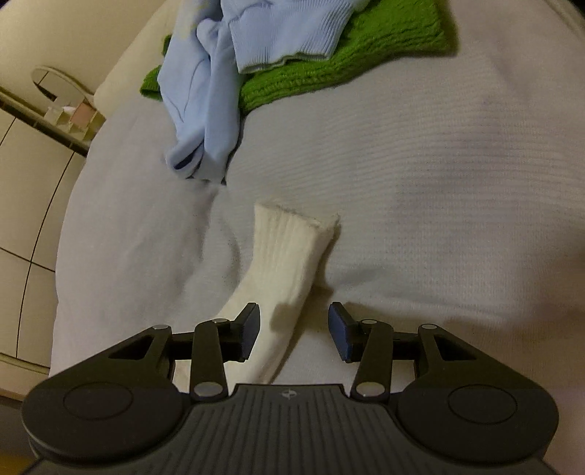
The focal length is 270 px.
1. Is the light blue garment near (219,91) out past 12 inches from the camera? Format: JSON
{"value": false}
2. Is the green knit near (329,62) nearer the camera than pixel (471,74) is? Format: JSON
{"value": false}
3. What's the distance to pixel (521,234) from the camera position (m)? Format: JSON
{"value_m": 0.093}
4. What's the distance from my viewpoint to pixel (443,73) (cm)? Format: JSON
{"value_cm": 10.8}
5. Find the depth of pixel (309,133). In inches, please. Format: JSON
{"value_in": 6.7}
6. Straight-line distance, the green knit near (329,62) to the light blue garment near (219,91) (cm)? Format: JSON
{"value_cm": 11.0}
